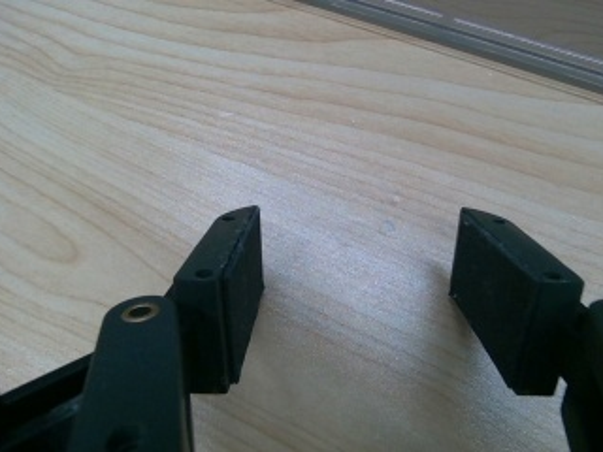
(1) Point x=191, y=66 — depth? Roughly is fine.
Solution: 0.15 m
(2) Is point x=374, y=68 further back in the scene than point x=294, y=324? Yes or no?
Solution: yes
(3) Is point x=38, y=196 further away from the camera than point x=562, y=321? Yes or no?
Solution: yes
(4) Which has the larger depth value, point x=4, y=32 or point x=198, y=407?
Solution: point x=4, y=32
